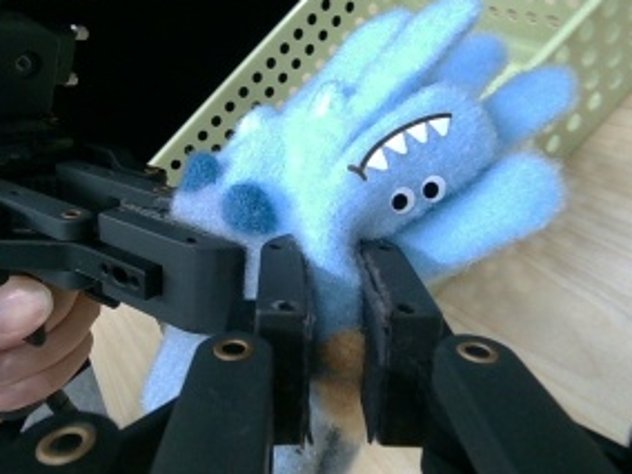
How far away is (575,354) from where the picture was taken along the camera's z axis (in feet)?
0.731

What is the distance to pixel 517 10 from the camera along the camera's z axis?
1.036ft

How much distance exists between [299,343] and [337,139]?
0.042 metres

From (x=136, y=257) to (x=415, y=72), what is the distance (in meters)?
0.076

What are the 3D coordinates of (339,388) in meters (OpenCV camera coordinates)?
(0.004, 0.028, 0.089)

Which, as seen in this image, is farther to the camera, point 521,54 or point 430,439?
point 521,54

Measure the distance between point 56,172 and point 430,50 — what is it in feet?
0.436

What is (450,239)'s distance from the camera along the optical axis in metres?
0.097

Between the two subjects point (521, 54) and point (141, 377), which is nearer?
point (521, 54)

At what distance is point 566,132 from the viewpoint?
0.258 metres

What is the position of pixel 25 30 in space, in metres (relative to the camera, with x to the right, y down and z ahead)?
(-0.099, -0.071, 0.157)

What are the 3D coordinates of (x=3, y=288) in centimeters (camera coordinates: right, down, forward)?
(-9.0, 1.5, 13.2)

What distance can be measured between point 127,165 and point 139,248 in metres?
0.068

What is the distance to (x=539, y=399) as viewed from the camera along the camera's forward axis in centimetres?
5.8

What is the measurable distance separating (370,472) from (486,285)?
0.112m

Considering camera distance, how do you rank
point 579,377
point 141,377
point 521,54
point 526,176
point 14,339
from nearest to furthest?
1. point 526,176
2. point 14,339
3. point 579,377
4. point 521,54
5. point 141,377

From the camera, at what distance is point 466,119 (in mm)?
91

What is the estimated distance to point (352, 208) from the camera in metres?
0.093

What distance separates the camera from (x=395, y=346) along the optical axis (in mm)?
73

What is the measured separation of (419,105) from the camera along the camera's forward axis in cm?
9.1

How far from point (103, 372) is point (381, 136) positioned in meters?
0.382

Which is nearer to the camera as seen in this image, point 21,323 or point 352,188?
point 352,188

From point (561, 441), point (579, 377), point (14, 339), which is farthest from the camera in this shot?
point (579, 377)
